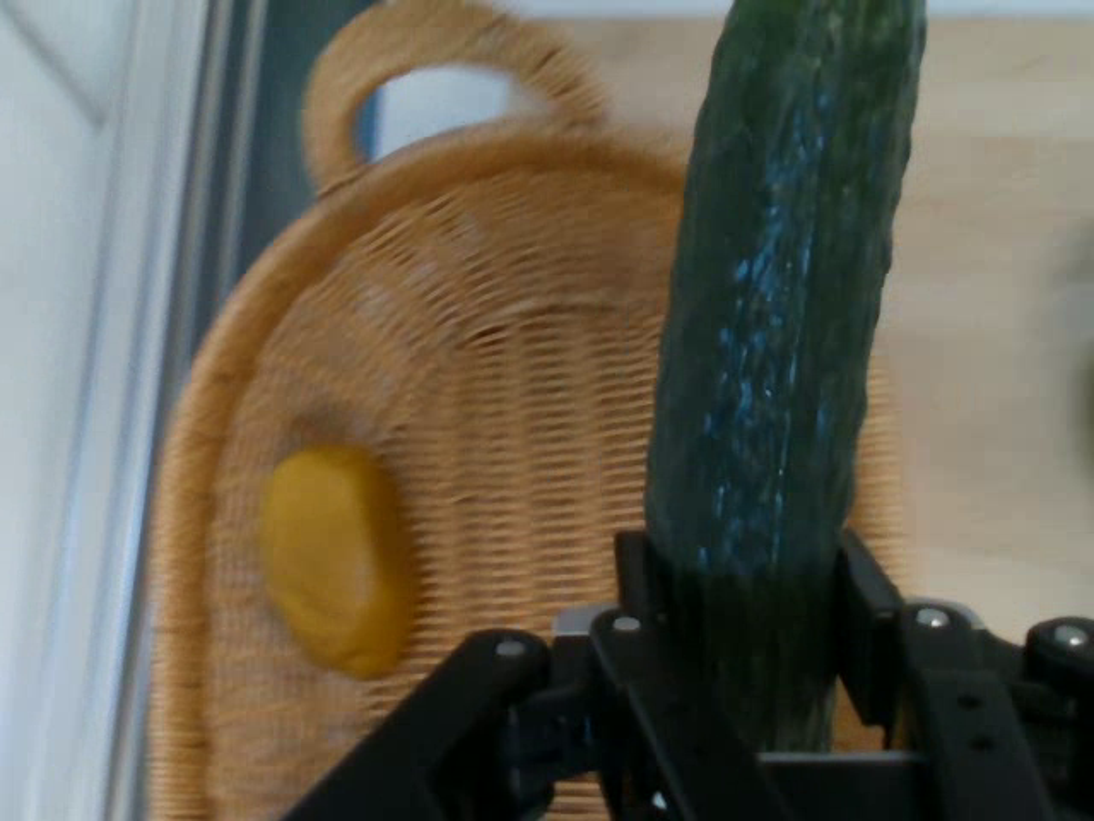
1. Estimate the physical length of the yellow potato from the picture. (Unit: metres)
0.090 metres
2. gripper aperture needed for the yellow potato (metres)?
0.056 metres
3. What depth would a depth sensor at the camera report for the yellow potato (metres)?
0.378 metres
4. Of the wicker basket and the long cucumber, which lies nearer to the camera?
the long cucumber
